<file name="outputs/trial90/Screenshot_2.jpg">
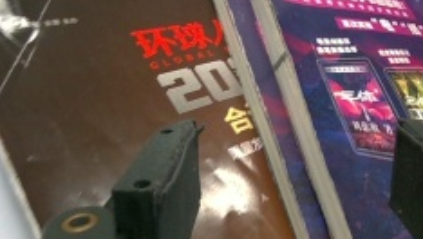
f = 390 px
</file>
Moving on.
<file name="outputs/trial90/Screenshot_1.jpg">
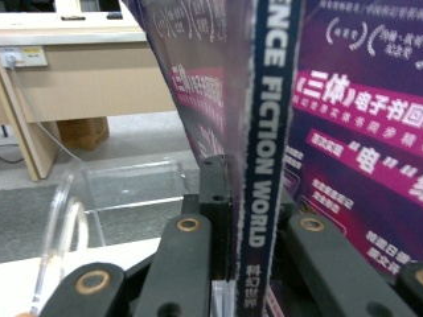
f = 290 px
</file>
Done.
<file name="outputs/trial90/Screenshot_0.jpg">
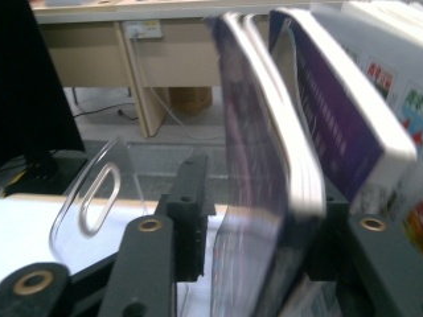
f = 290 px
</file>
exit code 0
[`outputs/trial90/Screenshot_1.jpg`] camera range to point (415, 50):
12 cm
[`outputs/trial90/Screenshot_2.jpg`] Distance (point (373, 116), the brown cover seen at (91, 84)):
14 cm
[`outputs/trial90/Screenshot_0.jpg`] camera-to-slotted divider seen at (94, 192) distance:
27 cm
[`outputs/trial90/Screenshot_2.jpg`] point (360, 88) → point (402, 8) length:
12 cm
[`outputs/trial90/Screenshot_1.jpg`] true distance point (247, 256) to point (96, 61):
137 cm
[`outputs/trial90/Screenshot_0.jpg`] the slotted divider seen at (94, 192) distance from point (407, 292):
26 cm
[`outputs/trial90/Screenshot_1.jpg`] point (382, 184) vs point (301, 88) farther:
point (301, 88)
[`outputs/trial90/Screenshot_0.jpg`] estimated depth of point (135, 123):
194 cm
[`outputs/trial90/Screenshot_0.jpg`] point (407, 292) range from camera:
5 cm
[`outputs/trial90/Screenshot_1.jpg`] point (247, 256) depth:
7 cm
